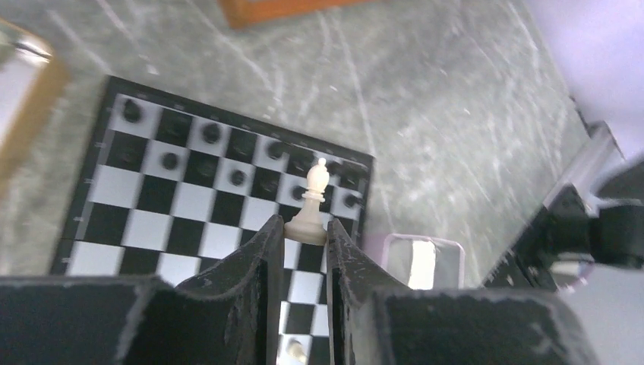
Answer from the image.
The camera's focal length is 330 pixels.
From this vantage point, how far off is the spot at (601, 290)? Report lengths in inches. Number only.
23.2
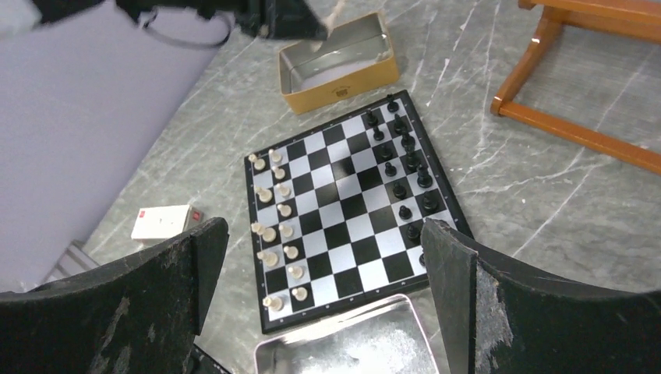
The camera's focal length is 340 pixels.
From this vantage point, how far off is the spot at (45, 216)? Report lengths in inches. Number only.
23.3
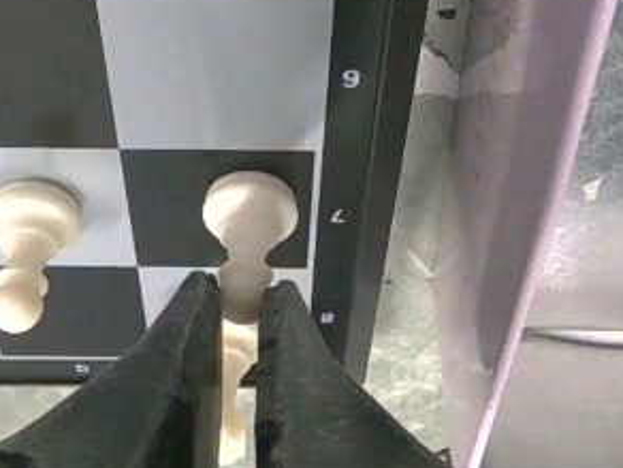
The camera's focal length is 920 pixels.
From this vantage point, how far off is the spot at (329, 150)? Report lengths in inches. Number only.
5.9
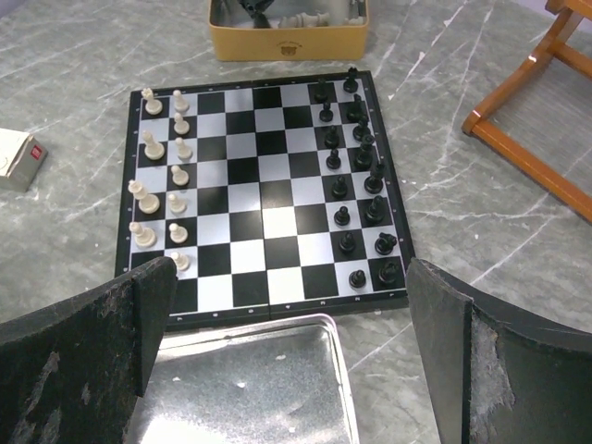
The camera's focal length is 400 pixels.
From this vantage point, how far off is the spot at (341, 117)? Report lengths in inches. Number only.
17.6
